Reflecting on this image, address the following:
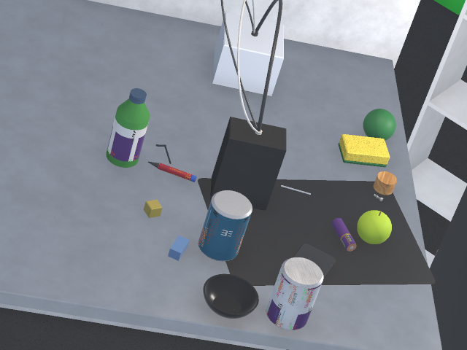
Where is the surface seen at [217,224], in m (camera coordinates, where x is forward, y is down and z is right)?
(2.623, 0.086, -0.029)

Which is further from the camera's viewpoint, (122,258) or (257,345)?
(257,345)

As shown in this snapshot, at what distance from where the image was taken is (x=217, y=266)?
2.66 meters

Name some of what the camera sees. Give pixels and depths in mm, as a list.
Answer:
- bottle (128, 130): 2755 mm
- block (178, 248): 2646 mm

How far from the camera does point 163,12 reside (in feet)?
10.59

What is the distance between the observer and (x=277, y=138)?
273.9cm

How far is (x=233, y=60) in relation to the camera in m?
2.69

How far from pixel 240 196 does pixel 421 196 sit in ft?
4.93

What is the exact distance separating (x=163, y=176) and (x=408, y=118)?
215.9cm

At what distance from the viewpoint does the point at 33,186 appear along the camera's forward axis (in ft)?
8.88

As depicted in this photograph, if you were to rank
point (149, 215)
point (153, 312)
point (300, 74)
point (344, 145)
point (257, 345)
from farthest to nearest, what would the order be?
1. point (257, 345)
2. point (300, 74)
3. point (344, 145)
4. point (149, 215)
5. point (153, 312)

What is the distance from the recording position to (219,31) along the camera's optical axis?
3237 mm

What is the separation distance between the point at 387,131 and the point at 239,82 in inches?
18.02

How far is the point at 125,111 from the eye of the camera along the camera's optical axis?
2745mm

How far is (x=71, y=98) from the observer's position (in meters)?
2.93

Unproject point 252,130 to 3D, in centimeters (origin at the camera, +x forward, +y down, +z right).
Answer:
(273.8, -8.0, 3.4)

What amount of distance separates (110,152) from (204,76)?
375mm

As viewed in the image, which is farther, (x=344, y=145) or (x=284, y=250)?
(x=344, y=145)
